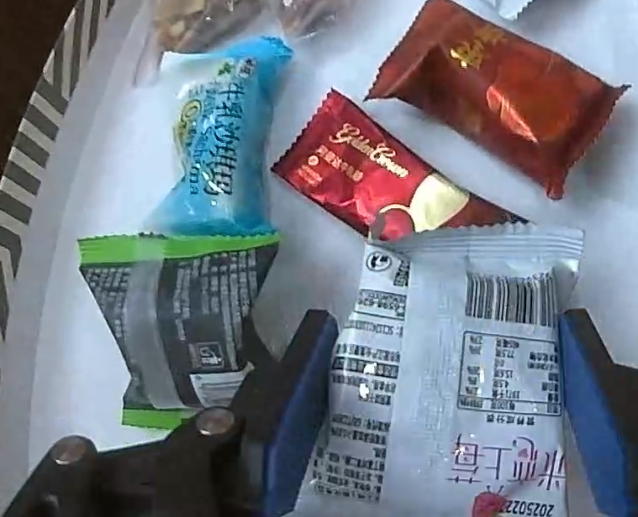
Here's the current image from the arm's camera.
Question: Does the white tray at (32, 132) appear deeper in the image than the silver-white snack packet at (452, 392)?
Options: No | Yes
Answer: Yes

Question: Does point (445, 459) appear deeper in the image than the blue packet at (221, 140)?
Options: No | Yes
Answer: No

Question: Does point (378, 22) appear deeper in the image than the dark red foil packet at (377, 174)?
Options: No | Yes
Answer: Yes

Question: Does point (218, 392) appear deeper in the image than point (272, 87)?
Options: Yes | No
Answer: No

